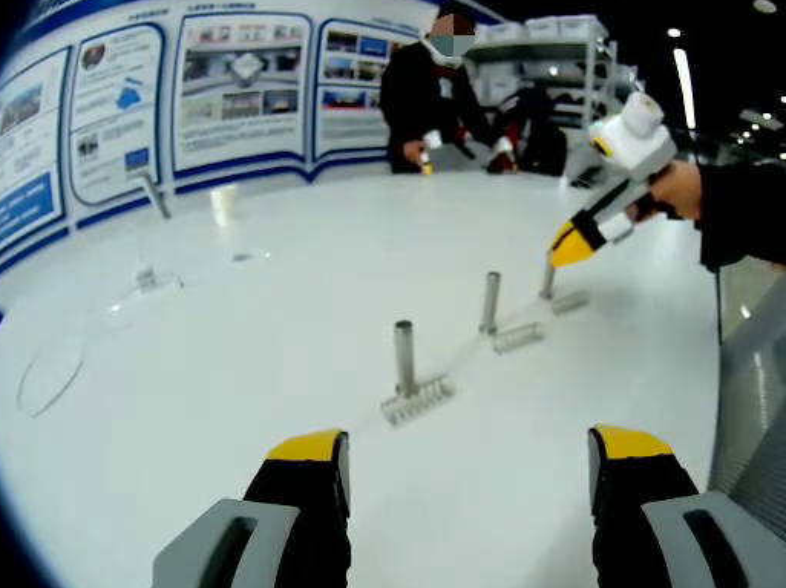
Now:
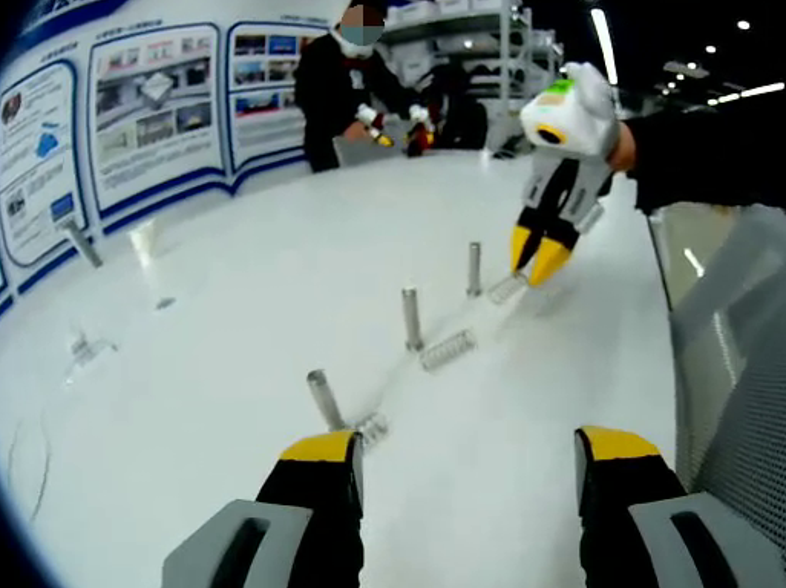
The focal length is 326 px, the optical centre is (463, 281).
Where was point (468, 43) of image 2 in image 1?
[553, 70]
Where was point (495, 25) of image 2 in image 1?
[581, 54]
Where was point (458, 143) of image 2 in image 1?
[537, 167]
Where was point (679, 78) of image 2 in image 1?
[754, 128]
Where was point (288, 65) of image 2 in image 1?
[377, 67]
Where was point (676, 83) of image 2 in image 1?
[751, 133]
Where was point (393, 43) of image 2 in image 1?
[481, 61]
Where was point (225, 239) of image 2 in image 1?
[305, 215]
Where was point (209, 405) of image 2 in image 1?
[273, 348]
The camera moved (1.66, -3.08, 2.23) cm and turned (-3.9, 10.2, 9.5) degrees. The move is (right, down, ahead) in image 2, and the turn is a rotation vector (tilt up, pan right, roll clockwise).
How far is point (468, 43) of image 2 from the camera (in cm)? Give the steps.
Same point in image 1: (553, 70)
Lens distortion: too large to triangulate
Depth by eye ≈ 287.9 cm
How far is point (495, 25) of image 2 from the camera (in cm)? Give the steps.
Same point in image 1: (581, 54)
Lens distortion: too large to triangulate
Depth by eye ≈ 196.3 cm
